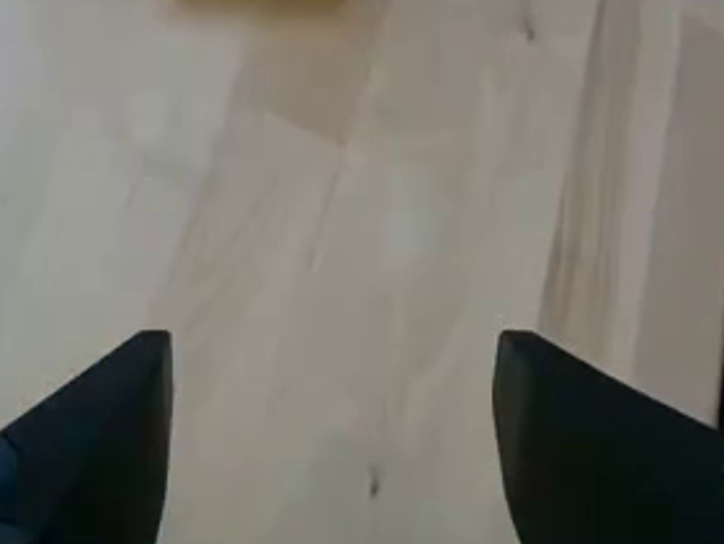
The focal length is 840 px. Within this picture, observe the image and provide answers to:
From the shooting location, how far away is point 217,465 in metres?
0.268

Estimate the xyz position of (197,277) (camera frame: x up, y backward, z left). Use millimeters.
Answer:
(-2, -277, 56)

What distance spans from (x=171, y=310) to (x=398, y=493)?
3.96 inches

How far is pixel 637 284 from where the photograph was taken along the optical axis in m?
0.363

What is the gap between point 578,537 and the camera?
8.7 cm

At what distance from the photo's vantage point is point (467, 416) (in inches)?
12.36

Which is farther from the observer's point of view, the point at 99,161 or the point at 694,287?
the point at 694,287

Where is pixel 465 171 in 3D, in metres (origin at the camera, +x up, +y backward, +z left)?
(0.040, -0.335, -0.039)

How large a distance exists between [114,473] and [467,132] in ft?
0.928

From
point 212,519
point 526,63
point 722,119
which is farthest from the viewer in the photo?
point 722,119

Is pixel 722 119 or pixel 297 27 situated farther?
pixel 722 119

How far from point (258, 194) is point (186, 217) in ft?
0.093

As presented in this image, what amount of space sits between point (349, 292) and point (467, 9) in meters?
0.135

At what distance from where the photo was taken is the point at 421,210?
1.056ft

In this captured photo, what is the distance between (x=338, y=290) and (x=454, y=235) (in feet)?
0.179

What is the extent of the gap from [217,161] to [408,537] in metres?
0.145

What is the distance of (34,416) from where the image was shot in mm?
76

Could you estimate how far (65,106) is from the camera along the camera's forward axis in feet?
0.872

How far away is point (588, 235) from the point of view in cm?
35.6

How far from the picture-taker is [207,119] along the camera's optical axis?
0.288m

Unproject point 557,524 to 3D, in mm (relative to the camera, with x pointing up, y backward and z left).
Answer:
(-26, -91, -20)

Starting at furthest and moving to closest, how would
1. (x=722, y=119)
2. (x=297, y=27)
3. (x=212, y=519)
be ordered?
(x=722, y=119)
(x=297, y=27)
(x=212, y=519)

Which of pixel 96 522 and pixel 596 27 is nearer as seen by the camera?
pixel 96 522
